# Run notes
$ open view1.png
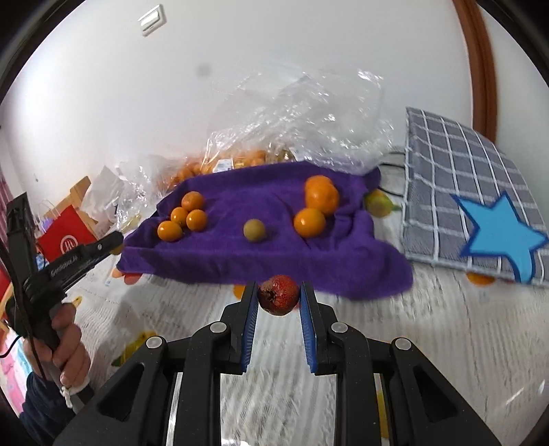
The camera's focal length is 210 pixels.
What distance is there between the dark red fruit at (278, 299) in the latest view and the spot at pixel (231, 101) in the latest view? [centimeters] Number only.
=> 43.9
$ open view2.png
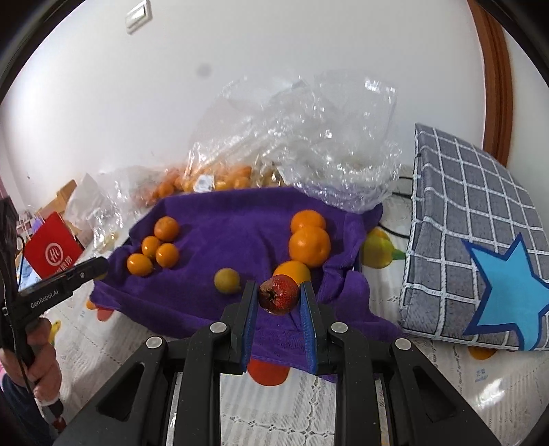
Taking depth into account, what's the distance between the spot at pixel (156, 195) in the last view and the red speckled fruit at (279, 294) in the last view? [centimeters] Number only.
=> 42.8
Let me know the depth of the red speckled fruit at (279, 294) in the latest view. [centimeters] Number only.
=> 10.8
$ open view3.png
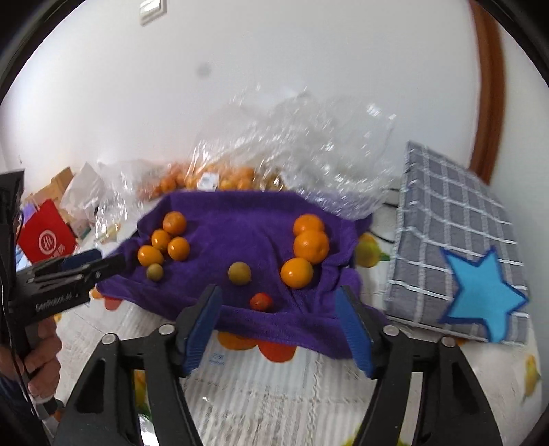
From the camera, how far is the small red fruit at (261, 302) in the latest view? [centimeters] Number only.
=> 20.2
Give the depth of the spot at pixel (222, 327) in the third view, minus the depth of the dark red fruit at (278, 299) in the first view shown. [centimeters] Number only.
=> 8.9
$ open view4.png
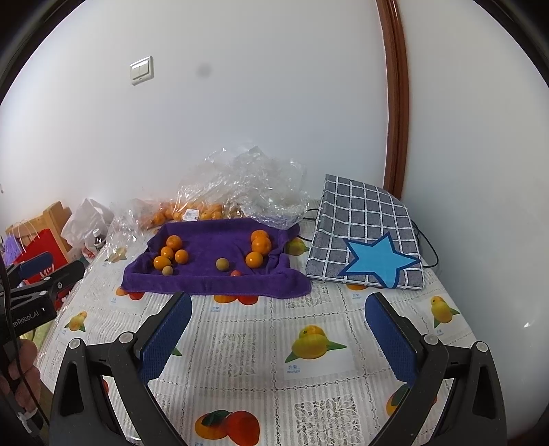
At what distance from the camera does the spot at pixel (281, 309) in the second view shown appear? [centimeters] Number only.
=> 10.7
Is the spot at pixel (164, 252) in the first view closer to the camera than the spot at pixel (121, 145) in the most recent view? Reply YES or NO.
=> YES
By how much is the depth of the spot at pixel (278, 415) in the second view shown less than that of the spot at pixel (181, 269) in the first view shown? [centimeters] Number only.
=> 11.0
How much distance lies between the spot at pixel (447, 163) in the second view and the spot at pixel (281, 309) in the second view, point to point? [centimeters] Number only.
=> 29.4
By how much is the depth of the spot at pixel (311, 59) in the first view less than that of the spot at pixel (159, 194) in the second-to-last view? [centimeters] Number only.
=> 8.8
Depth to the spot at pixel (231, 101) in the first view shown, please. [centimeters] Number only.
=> 38.7
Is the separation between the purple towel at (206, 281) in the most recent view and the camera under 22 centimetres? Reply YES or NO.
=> NO
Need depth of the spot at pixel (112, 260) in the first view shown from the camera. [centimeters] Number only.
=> 30.9
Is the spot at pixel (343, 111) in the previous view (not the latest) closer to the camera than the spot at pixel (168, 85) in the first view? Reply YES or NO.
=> YES
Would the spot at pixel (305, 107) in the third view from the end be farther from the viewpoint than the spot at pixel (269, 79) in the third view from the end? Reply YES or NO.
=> NO
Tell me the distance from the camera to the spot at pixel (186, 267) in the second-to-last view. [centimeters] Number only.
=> 26.8
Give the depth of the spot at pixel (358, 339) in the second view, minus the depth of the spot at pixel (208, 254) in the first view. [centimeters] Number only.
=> -13.7
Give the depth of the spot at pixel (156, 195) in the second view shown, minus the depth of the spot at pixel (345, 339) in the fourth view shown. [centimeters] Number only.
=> 14.0
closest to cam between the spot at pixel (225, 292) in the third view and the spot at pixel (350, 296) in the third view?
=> spot at pixel (350, 296) in the third view
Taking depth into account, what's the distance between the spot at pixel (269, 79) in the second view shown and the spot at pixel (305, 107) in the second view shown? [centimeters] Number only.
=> 15.9
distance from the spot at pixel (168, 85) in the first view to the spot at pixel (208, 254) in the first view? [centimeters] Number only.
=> 53.3
